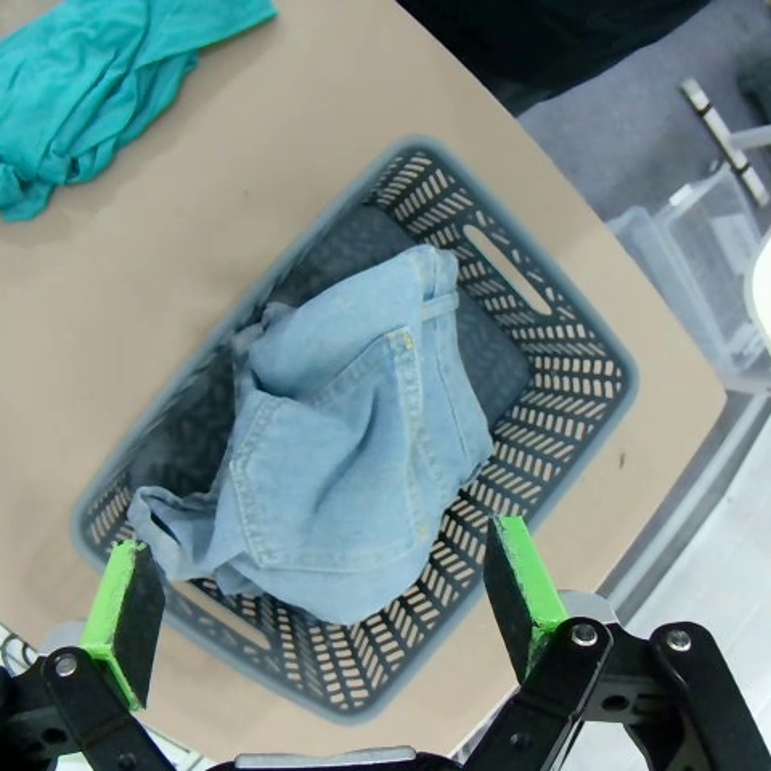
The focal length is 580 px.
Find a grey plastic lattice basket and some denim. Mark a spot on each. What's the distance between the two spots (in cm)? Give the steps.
Grey plastic lattice basket: at (551, 376), depth ≈ 44.2 cm
Denim: at (358, 437), depth ≈ 30.7 cm
Gap across the image ≈ 13.6 cm
Depth gap = 44.2 - 30.7 = 13.5 cm
Total distance = sqrt(gap across the image^2 + depth gap^2) = sqrt(13.6^2 + 13.5^2) = 19.2 cm
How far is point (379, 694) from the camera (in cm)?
33.0
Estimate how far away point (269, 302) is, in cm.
40.0
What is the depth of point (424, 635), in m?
0.342
